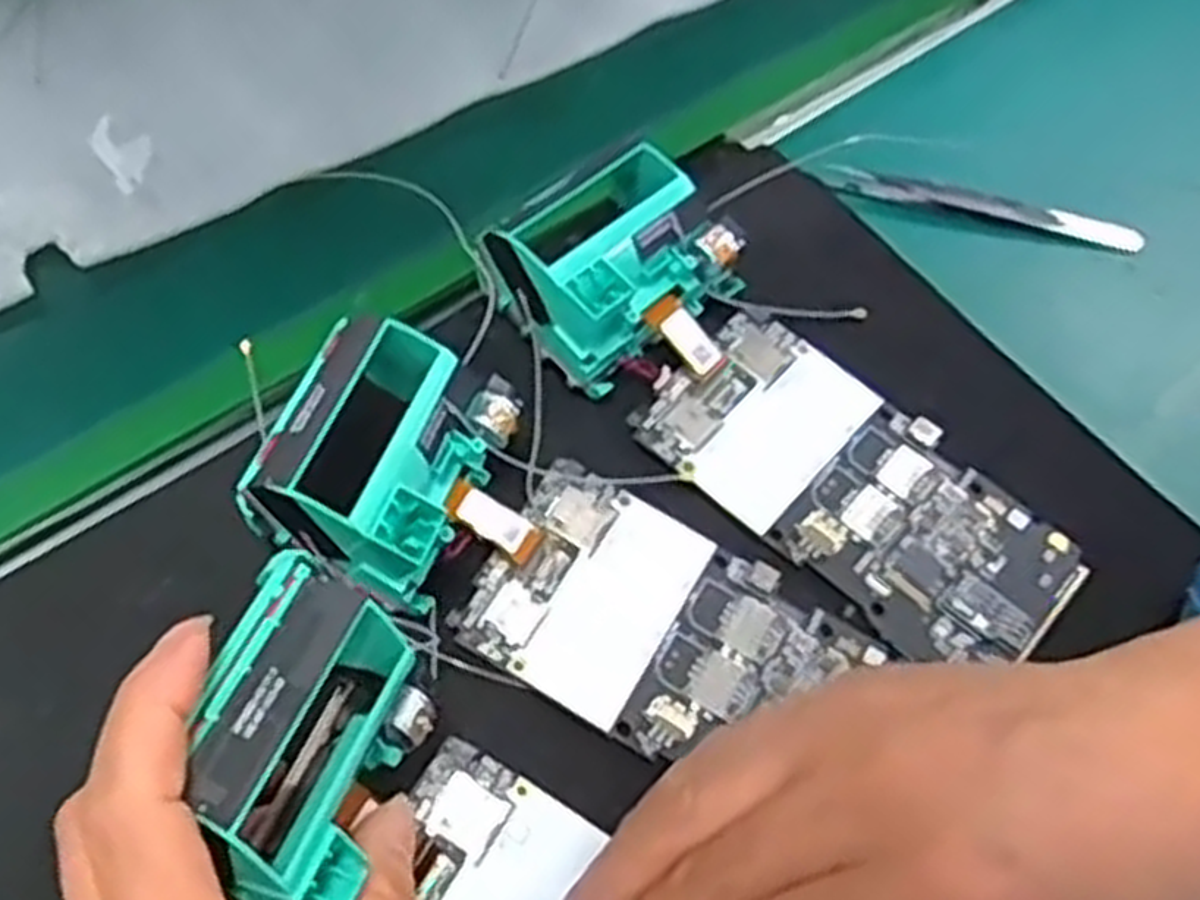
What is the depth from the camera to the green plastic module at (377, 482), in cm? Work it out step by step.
Opposite edges: (440, 343), (326, 558)
Actual span across the view ≈ 6.9 cm
Span in the image = sqrt((440 - 326)^2 + (558 - 343)^2) = 243 px
Focal length ≈ 1170 px
Depth = focal length * actual span / span in the image = 1170 * 6.9 / 243 = 33.2 cm
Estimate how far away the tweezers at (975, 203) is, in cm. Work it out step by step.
Opposite edges: (804, 169), (1146, 243)
Actual span across the view ≈ 13.7 cm
Span in the image = sqrt((1146 - 804)^2 + (243 - 169)^2) = 350 px
Depth = focal length * actual span / span in the image = 1170 * 13.7 / 350 = 45.8 cm
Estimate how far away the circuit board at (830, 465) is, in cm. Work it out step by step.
Opposite edges: (666, 369), (1027, 659)
Actual span across the view ≈ 14.1 cm
Span in the image = sqrt((1027 - 666)^2 + (659 - 369)^2) = 463 px
Depth = focal length * actual span / span in the image = 1170 * 14.1 / 463 = 35.6 cm
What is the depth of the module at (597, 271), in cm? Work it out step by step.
Opposite edges: (518, 323), (695, 186)
Actual span across the view ≈ 7.1 cm
Span in the image = sqrt((695 - 518)^2 + (323 - 186)^2) = 224 px
Depth = focal length * actual span / span in the image = 1170 * 7.1 / 224 = 37.1 cm
